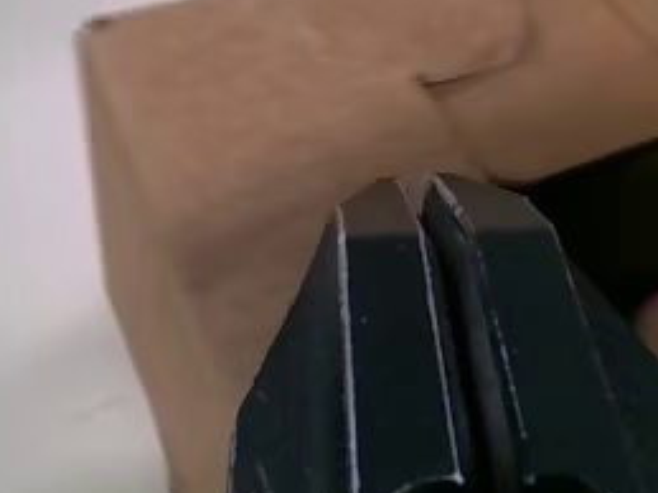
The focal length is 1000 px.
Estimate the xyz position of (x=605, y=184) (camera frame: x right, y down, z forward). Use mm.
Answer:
(32, -7, 116)

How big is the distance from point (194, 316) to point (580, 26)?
0.205 feet

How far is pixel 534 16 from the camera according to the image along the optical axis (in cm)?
12.5

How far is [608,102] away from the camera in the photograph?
0.387ft

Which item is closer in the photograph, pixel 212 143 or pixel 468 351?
pixel 468 351

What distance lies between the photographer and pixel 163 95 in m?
0.11

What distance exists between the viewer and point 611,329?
2.80 inches

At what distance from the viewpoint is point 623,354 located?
6.9 centimetres

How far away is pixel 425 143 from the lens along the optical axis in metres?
0.11

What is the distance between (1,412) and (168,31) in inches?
2.70

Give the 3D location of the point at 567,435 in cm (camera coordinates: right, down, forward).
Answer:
(1.5, 1.2, 6.4)

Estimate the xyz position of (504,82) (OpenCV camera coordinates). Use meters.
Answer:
(0.021, -0.020, 0.118)

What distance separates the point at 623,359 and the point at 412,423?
0.02m

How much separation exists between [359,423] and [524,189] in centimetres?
5.7

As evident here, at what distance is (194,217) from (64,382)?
6.0cm

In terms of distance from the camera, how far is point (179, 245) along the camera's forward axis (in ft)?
0.34

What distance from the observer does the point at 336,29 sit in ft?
0.39

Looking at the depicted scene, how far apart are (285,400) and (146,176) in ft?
0.15

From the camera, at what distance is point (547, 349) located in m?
0.07
